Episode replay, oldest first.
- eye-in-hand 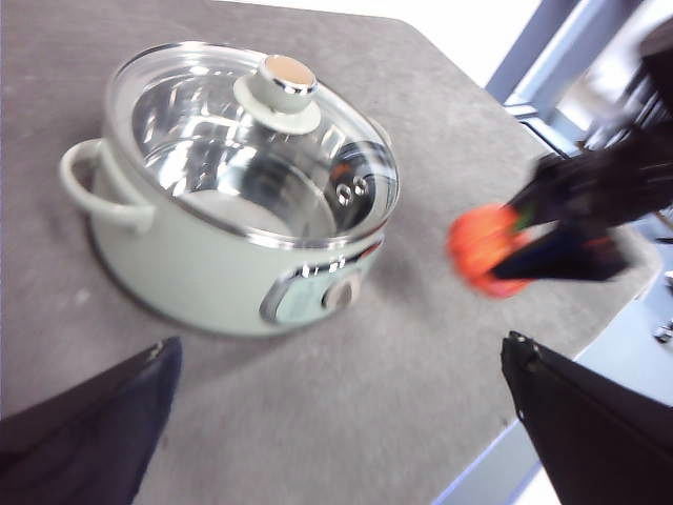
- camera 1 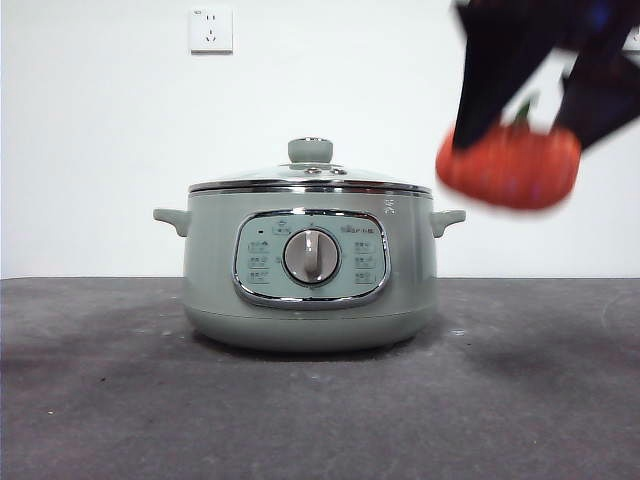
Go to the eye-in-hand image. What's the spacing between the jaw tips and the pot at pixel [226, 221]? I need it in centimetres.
19.9 cm
